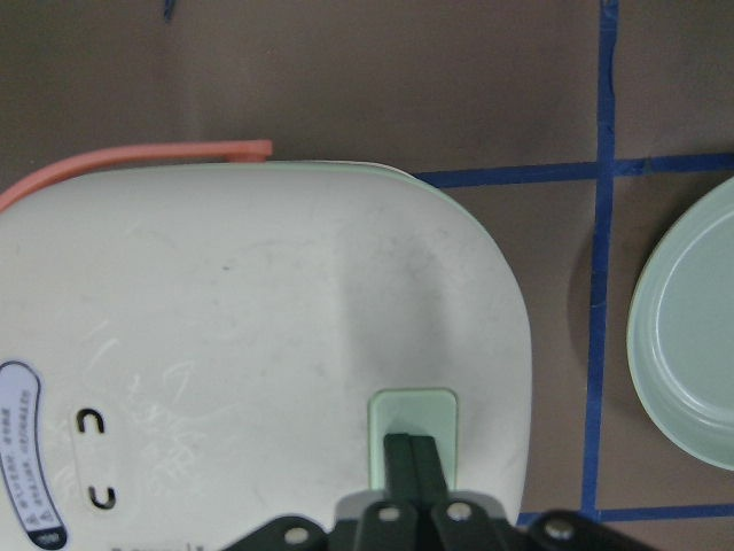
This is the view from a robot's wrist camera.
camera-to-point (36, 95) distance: 12.3 inches
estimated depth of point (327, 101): 12.2 inches
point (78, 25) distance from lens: 11.9 inches
